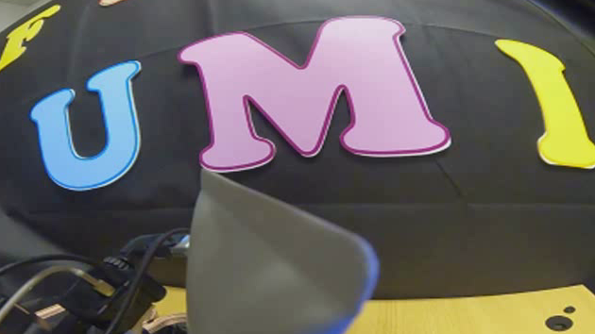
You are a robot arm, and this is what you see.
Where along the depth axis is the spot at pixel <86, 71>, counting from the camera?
49.7cm

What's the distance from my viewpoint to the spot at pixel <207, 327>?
5.7cm

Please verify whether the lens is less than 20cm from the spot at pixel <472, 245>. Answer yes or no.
No

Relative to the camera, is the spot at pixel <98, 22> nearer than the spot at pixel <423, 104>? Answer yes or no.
No

